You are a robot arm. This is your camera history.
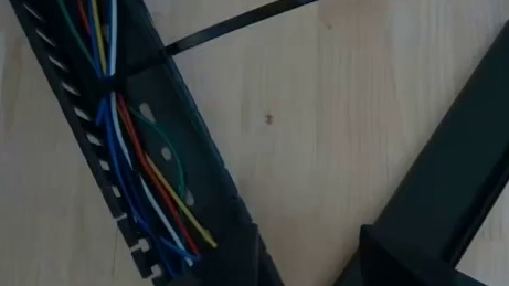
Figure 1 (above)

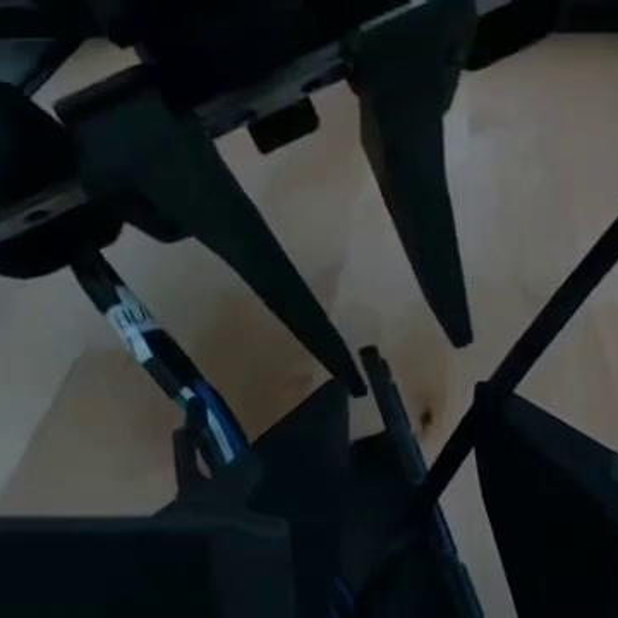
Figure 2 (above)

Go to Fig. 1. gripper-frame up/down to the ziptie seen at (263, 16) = 70 mm up.
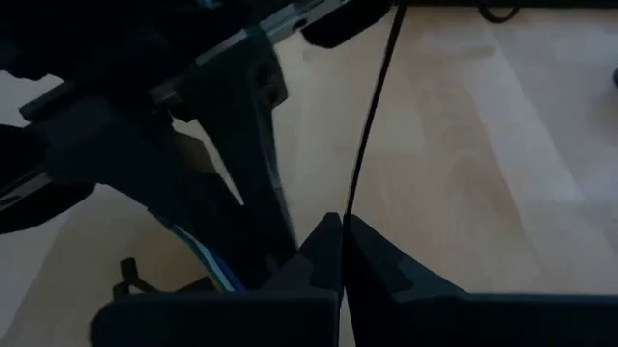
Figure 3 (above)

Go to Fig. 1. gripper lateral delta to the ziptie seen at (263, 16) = 18 mm to the left.
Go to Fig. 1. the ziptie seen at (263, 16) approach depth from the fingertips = 135 mm.
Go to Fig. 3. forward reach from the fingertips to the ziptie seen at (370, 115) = 128 mm.
